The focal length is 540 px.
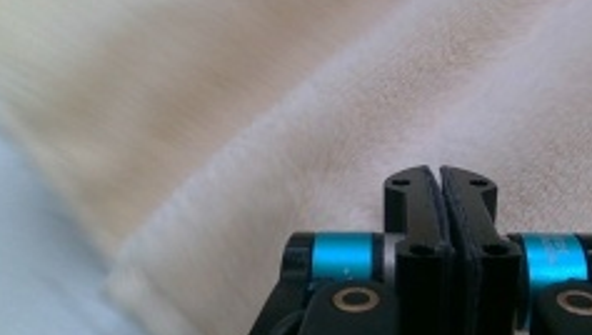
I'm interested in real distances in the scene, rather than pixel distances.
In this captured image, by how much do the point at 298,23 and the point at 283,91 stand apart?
1.42 inches

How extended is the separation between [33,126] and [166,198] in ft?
0.197

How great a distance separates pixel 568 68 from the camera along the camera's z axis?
0.185 m

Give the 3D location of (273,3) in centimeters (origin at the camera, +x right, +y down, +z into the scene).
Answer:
(-0.8, -6.6, 22.4)

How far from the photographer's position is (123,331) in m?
0.152

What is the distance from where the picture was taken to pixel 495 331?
0.076m

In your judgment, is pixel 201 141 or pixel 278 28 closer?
pixel 201 141

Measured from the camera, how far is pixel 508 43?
196mm

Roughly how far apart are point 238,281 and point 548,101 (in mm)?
119

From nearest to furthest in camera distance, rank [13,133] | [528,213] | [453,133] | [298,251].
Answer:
[298,251] < [528,213] < [453,133] < [13,133]

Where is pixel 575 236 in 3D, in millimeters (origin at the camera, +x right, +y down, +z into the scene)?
(45, 11, 82)

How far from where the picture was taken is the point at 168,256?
6.41 inches

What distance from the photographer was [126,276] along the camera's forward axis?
161mm

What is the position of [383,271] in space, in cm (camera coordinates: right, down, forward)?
(1.4, 1.6, 8.4)

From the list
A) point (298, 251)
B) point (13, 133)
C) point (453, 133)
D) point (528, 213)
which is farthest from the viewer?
point (13, 133)

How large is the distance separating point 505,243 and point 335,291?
0.027 meters

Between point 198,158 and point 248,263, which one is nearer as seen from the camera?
point 248,263

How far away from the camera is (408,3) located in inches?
8.43

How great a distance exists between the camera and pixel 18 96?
0.210 metres

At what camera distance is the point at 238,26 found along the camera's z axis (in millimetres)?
218

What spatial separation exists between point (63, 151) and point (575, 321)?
172mm

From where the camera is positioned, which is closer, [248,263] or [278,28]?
[248,263]

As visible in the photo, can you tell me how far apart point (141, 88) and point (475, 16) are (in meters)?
0.128
